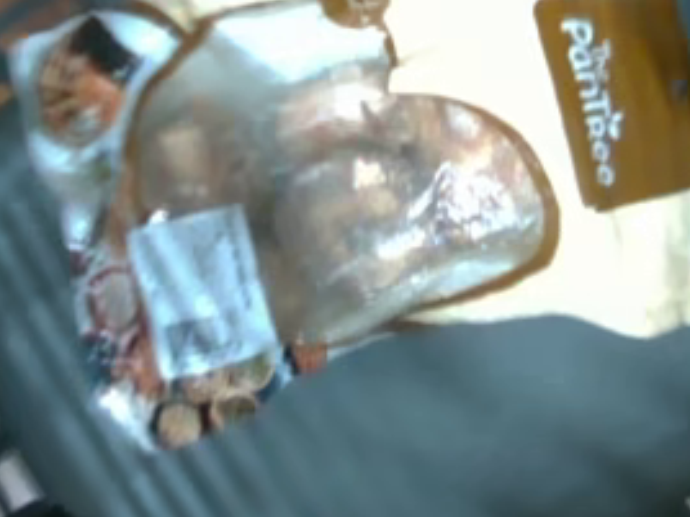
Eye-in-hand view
(1) How far does the point at 127,304 lie from the point of view of this shot?
Solution: 10.6 inches
(2) Along the viewing direction, how far away is the point at 508,24?
Solution: 10.2 inches
(3) How far from the point at 392,24 is the point at 287,492?
Solution: 6.4 inches
(4) Let me know the depth of the point at 392,24.
Solution: 10.3 inches
